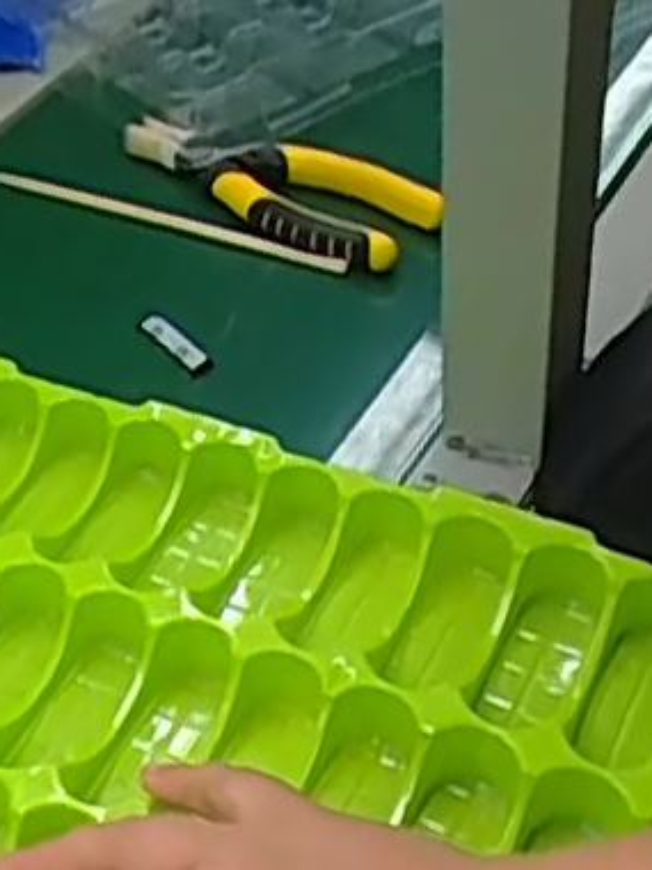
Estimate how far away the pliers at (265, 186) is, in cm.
67.9
